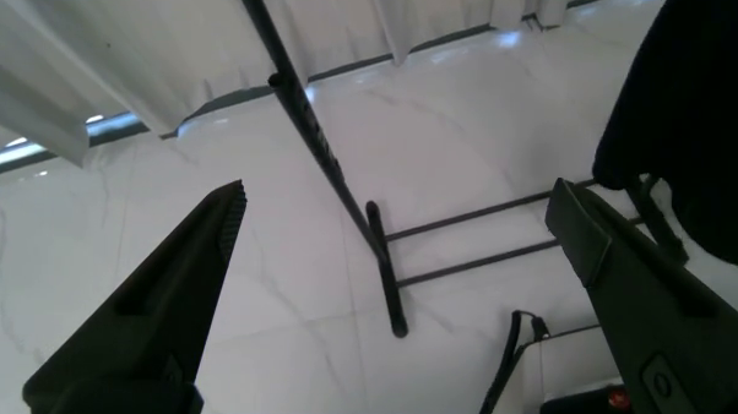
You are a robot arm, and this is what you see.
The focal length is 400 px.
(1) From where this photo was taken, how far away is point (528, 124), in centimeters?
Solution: 125.6
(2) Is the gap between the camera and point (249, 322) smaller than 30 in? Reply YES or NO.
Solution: NO.
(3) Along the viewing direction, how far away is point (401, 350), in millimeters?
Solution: 1029
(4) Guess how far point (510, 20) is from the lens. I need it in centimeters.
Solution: 137.6
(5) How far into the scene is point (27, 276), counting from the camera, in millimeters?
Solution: 1378
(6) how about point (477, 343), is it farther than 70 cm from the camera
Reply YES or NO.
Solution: YES.
